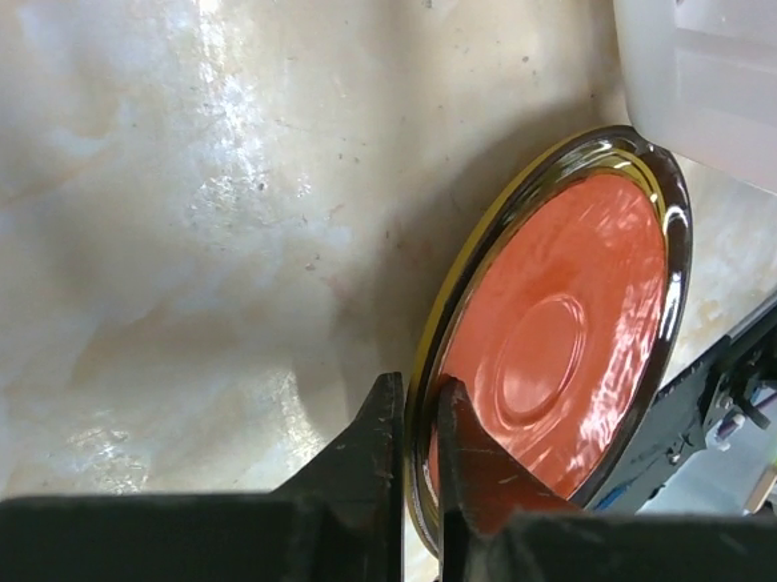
How far forward is the red plate near x=552, y=333, measured from the fingertips along where the gripper points? (Unit: millimetres) Leave out the unit. Answer: 33
Is the gripper more to the left than the red plate near x=552, y=333 is? Answer: Yes.
